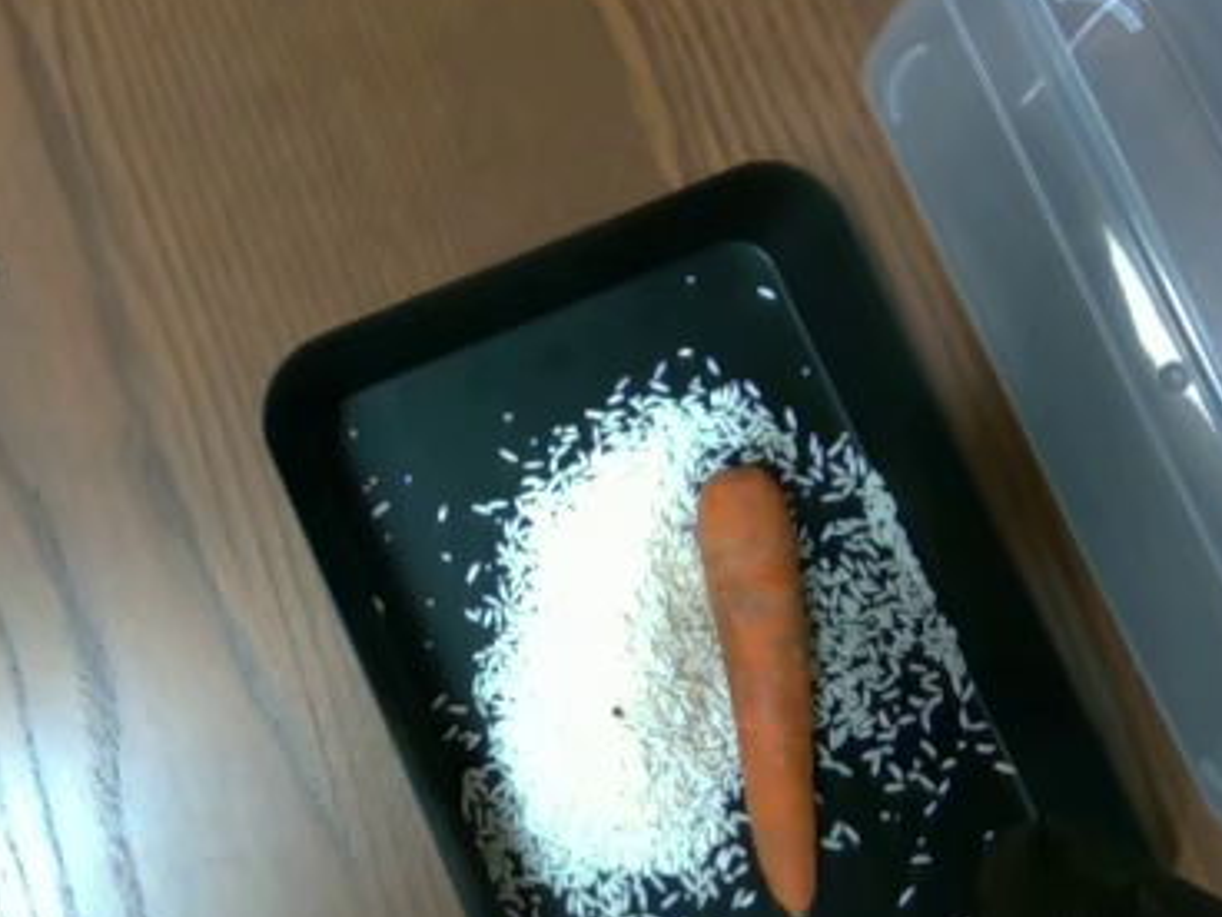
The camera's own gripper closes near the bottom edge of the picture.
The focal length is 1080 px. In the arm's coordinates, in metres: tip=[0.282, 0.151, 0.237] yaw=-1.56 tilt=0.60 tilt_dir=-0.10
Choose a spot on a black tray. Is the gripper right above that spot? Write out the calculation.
Black tray: at (476, 367)
Going straight down, the gripper lands at: (410, 719)
Error right in the image ~ 0.020 m
Error up in the image ~ 0.113 m
Image right, in the arm's axes = (cos(yaw), sin(yaw)) = (cos(-1.56), sin(-1.56)) = (0.011, -1.000)
Image up, in the arm's axes = (-sin(yaw), cos(yaw)) = (1.000, 0.011)
Move = error right * image right + error up * image up = 0.020 * (0.011, -1.000) + 0.113 * (1.000, 0.011) = (0.113, -0.019) m
New position = tip + move = (0.282, 0.151) + (0.113, -0.019) = (0.395, 0.132) m
Distance to move = sqrt(0.113**2 + (-0.019)**2) = 0.115 m
Lined up (within 0.02 m)? 0.115 >= 0.02, so no
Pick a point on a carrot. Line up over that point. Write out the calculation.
Carrot: at (748, 536)
Going straight down, the gripper lands at: (410, 719)
Error right in the image ~ 0.101 m
Error up in the image ~ 0.056 m
Image right, in the arm's axes = (cos(yaw), sin(yaw)) = (cos(-1.56), sin(-1.56)) = (0.011, -1.000)
Image up, in the arm's axes = (-sin(yaw), cos(yaw)) = (1.000, 0.011)
Move = error right * image right + error up * image up = 0.101 * (0.011, -1.000) + 0.056 * (1.000, 0.011) = (0.057, -0.100) m
New position = tip + move = (0.282, 0.151) + (0.057, -0.100) = (0.339, 0.051) m
Distance to move = sqrt(0.057**2 + (-0.100)**2) = 0.115 m
Lined up to begin with (within 0.02 m)? 0.115 >= 0.02, so no
